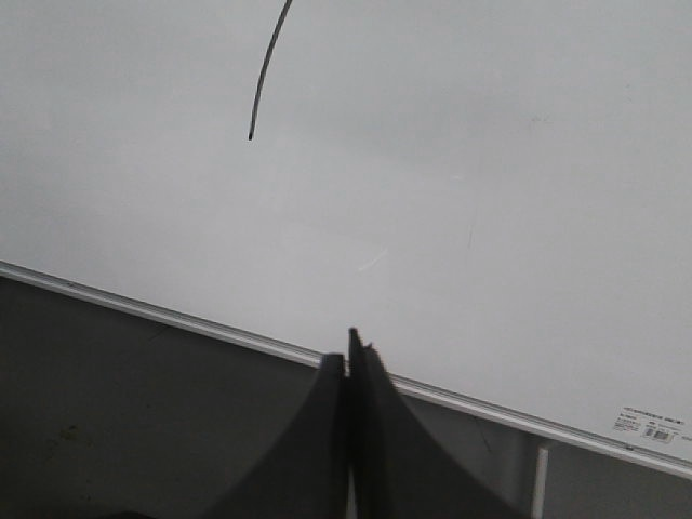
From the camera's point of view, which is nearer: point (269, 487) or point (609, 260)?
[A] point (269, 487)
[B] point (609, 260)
A

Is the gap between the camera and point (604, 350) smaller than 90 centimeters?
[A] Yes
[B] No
A

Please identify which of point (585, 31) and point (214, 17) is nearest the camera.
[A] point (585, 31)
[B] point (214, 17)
A

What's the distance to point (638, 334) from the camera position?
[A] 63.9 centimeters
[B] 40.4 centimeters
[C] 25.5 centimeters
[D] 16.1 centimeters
B

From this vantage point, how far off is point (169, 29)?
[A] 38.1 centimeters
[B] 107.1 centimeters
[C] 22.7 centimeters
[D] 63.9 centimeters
A

